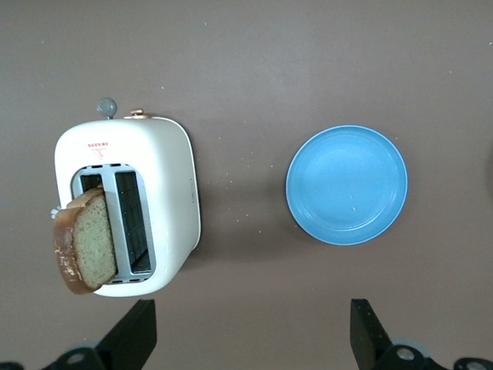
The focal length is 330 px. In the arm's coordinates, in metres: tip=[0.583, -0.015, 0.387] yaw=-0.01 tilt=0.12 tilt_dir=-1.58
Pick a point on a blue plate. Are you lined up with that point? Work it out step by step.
Blue plate: at (346, 175)
Going straight down, the gripper lands at: (269, 170)
Gap right in the image ≈ 0.129 m
Gap up in the image ≈ -0.009 m
Image right, in the arm's axes = (cos(yaw), sin(yaw)) = (cos(-0.01), sin(-0.01)) = (1.000, -0.010)
Image up, in the arm's axes = (-sin(yaw), cos(yaw)) = (0.010, 1.000)
Move = gap right × image right + gap up × image up = 0.129 × (1.000, -0.010) + (-0.009) × (0.010, 1.000) = (0.129, -0.010) m
Target = tip + move = (0.583, -0.015) + (0.129, -0.010) = (0.712, -0.025) m
Length of the move = √(0.129² + (-0.010)²) = 0.129 m
Lined up (within 0.02 m)? 0.129 ≥ 0.02, so no
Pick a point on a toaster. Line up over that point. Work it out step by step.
Toaster: at (137, 155)
Going straight down, the gripper lands at: (269, 170)
Gap right in the image ≈ -0.151 m
Gap up in the image ≈ 0.049 m
Image right, in the arm's axes = (cos(yaw), sin(yaw)) = (cos(-0.01), sin(-0.01)) = (1.000, -0.010)
Image up, in the arm's axes = (-sin(yaw), cos(yaw)) = (0.010, 1.000)
Move = gap right × image right + gap up × image up = -0.151 × (1.000, -0.010) + 0.049 × (0.010, 1.000) = (-0.151, 0.051) m
Target = tip + move = (0.583, -0.015) + (-0.151, 0.051) = (0.432, 0.036) m
Length of the move = √((-0.151)² + 0.051²) = 0.159 m
Lined up already (within 0.02 m)? 0.159 ≥ 0.02, so no
